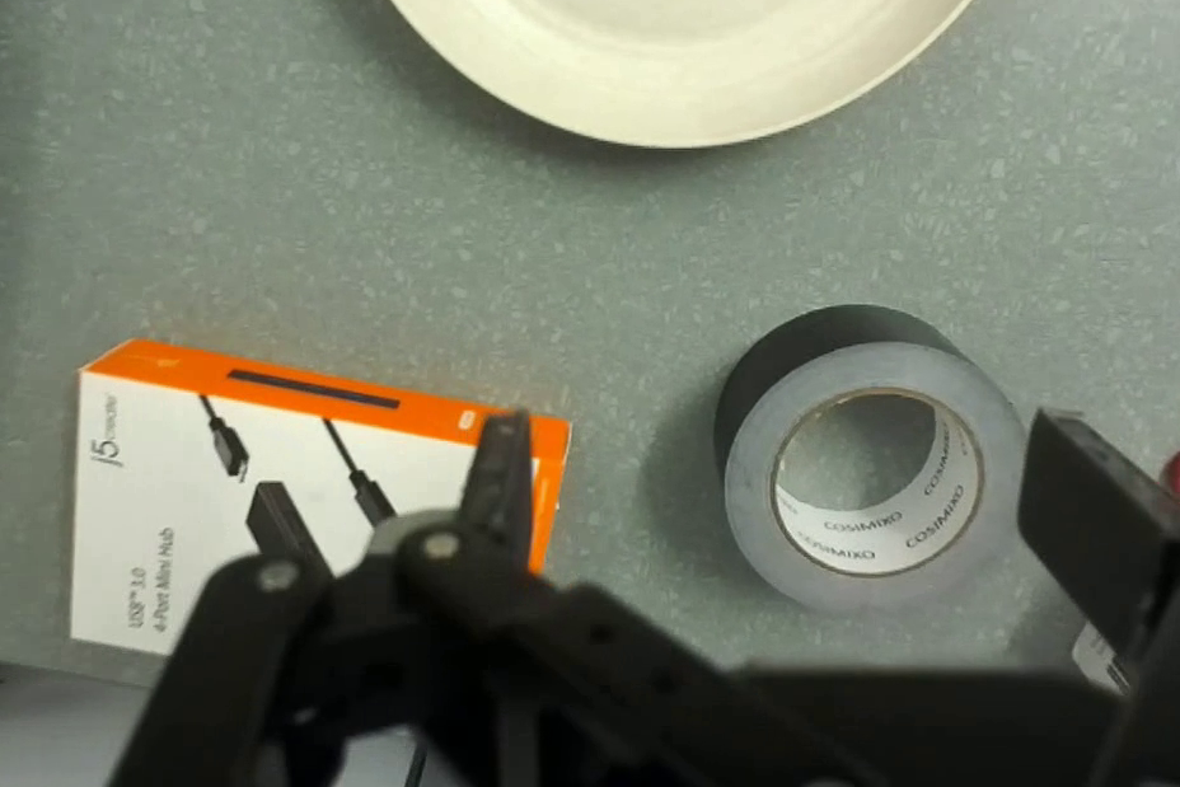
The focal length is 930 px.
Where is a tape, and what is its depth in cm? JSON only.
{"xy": [852, 560], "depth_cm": 38.9}
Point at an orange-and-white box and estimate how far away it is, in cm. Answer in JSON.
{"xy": [237, 448], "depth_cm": 37.4}
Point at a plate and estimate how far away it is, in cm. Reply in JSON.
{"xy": [677, 6], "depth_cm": 35.5}
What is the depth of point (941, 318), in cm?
39.6
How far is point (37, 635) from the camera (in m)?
0.461
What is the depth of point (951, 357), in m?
0.348
